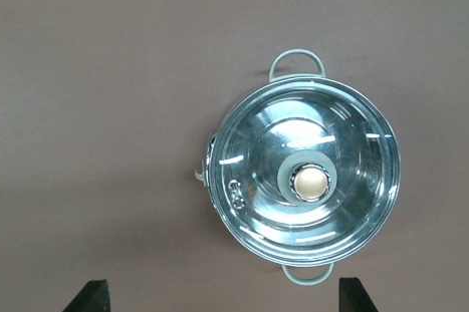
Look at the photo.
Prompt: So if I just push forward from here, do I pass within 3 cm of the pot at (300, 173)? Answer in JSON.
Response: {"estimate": false}

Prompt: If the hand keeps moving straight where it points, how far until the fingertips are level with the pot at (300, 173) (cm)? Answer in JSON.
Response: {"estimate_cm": 27.8}

